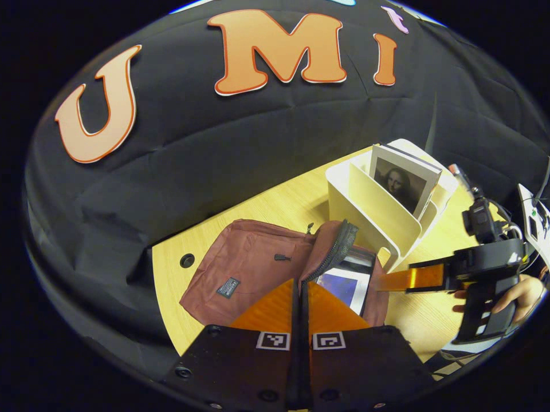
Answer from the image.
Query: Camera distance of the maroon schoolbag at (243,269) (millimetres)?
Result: roughly 367 millimetres
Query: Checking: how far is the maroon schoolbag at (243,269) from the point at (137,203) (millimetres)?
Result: roughly 372 millimetres
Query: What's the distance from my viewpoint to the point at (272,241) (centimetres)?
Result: roughly 39.3 centimetres
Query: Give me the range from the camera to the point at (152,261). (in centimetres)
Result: roughly 53.2 centimetres
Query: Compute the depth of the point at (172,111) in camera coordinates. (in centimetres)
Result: roughly 30.4 centimetres
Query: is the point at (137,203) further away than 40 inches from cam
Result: no
